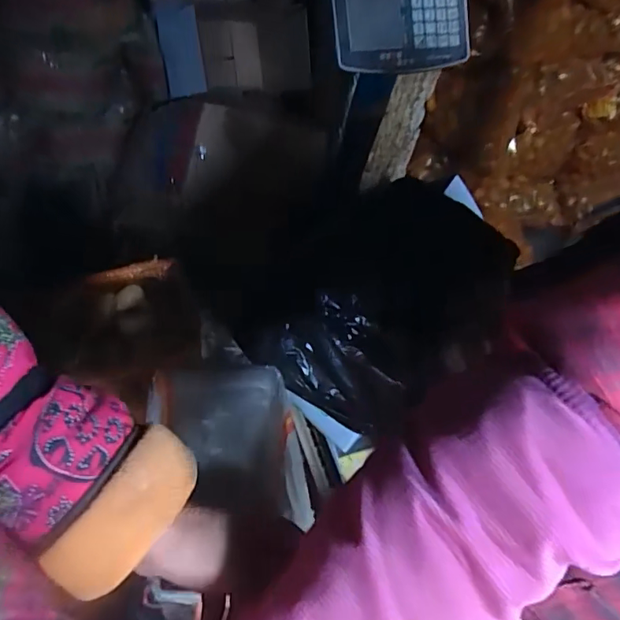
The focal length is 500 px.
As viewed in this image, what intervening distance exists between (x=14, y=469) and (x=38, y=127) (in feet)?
5.86

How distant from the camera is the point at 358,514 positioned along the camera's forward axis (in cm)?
26.1

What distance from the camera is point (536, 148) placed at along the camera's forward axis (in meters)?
1.78

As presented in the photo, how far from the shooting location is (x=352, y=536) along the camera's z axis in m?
0.26

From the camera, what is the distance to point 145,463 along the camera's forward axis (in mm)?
300

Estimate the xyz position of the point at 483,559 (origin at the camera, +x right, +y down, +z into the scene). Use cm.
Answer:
(7.6, 11.0, 23.9)

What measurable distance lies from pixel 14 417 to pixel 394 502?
218mm

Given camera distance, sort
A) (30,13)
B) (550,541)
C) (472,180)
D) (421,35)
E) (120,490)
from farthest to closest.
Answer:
(472,180) → (30,13) → (421,35) → (120,490) → (550,541)

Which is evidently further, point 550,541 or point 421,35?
point 421,35

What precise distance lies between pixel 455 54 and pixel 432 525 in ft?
2.53

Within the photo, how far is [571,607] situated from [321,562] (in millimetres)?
344

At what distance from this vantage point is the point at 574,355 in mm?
249

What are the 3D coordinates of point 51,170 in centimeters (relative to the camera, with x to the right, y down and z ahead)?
(-98.2, -53.0, 177.7)

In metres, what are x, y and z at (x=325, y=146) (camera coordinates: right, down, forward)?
(0.039, -0.443, 1.306)

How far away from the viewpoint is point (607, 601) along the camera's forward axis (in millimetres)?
446

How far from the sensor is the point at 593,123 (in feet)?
5.93

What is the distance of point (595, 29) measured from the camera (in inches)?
60.41

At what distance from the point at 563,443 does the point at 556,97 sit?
1.71 meters

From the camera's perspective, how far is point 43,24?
137.5 centimetres

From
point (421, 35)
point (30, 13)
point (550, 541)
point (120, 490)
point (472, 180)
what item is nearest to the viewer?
point (550, 541)

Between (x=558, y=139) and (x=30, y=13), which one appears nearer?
(x=30, y=13)

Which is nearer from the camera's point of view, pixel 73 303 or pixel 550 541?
pixel 550 541

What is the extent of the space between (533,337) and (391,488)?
107 mm
